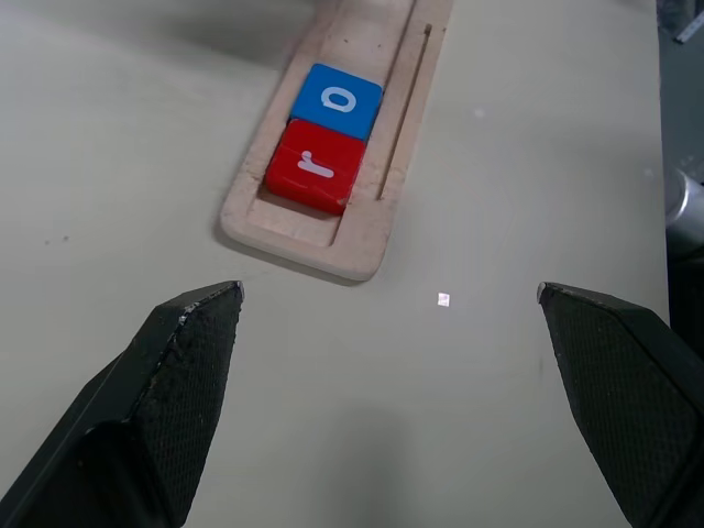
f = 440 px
Point 217,112 further away than point 426,513? Yes
Depth to point 646,182, please. No need to be exact. 19 centimetres
I'd like to know the distance between point 646,182 and point 209,98. No need to be exact. 19 centimetres
Determine the distance from point 426,513 to point 205,110. No need to be exact. 16 centimetres
Checking: how far is point 217,112 from point 299,245? No need to be exact. 7 centimetres
